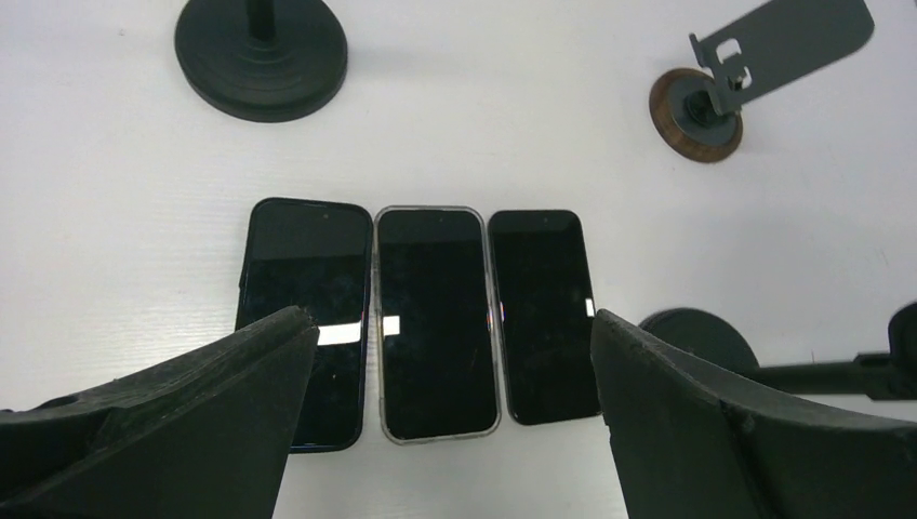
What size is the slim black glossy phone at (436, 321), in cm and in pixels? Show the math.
Physical span ≈ 14.7 cm
Edge pixels: (434, 209), (440, 437)
Span in pixels = √((440 - 434)² + (437 - 209)²) = 228 px
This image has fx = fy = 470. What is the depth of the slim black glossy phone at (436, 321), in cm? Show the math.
Distance = focal length × physical span / span in pixels = 470 × 14.7 / 228 = 30.3 cm
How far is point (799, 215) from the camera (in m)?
0.42
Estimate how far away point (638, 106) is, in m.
0.41
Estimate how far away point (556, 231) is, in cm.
34.2
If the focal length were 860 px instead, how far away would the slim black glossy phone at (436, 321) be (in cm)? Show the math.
Distance = focal length × physical span / span in pixels = 860 × 14.7 / 228 = 55.4 cm
